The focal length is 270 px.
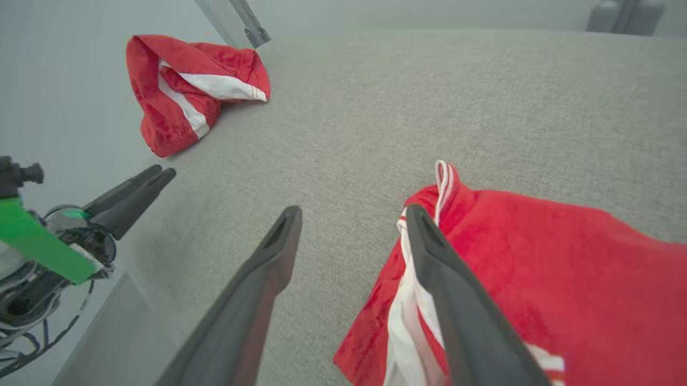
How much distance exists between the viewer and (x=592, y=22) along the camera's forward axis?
1.387ft

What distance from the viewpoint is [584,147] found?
0.186m

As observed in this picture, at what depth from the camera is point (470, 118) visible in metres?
0.232

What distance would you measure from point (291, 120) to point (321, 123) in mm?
45

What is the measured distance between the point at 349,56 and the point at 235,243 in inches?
10.72

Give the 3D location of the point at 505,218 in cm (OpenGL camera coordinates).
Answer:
(10.6, -1.7, -17.2)

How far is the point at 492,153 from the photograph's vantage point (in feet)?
0.683

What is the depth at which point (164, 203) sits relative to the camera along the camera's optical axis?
13.24 inches

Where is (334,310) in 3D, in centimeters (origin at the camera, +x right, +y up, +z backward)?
(-0.6, -8.6, -19.3)

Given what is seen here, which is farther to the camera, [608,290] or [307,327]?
[307,327]

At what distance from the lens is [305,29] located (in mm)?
823

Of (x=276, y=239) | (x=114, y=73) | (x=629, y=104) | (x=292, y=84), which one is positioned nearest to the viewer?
(x=276, y=239)

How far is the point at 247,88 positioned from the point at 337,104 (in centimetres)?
13.1

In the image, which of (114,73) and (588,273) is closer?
(588,273)

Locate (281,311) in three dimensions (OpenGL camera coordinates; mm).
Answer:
(-48, -95, -209)

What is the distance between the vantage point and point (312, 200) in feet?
0.811

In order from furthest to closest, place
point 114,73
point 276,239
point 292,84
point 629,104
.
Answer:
1. point 114,73
2. point 292,84
3. point 629,104
4. point 276,239

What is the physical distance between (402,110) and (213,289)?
0.249 meters

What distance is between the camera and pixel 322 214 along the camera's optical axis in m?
0.235

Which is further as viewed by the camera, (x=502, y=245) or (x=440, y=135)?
(x=440, y=135)

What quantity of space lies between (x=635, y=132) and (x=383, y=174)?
0.599 ft

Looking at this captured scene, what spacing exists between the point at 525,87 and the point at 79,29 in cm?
89.1

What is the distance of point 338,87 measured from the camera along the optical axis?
322mm
